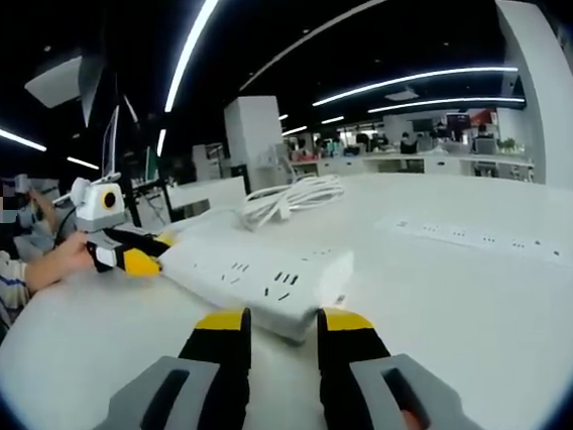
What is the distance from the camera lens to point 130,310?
0.507 ft

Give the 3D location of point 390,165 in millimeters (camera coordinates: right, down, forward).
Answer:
(1310, -630, 2418)

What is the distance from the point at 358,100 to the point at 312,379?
17.541 ft

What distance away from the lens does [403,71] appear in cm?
306.9

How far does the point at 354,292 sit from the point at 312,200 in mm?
302

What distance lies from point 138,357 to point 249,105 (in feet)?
15.959

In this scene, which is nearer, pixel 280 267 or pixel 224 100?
pixel 280 267

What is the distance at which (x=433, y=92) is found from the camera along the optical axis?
3.230m

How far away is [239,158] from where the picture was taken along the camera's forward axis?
4.514 meters

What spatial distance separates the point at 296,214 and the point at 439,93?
496.8cm

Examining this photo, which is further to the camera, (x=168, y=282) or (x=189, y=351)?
(x=168, y=282)

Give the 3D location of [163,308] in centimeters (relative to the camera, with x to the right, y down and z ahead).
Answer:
(-11.2, 8.5, 15.9)

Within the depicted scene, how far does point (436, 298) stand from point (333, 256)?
86 mm

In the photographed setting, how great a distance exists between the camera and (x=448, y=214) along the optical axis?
0.267 m

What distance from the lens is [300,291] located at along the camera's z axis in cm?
13.1

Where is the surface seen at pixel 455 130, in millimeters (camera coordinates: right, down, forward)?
(3171, -1593, 2857)

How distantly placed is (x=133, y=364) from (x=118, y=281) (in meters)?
0.176

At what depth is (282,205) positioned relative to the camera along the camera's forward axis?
0.369m

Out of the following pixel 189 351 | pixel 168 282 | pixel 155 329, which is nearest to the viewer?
pixel 189 351

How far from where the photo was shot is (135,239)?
0.252 m

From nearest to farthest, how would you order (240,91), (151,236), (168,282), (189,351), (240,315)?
1. (189,351)
2. (240,315)
3. (168,282)
4. (151,236)
5. (240,91)

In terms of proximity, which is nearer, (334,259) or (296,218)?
(334,259)

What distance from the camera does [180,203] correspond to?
6.009ft
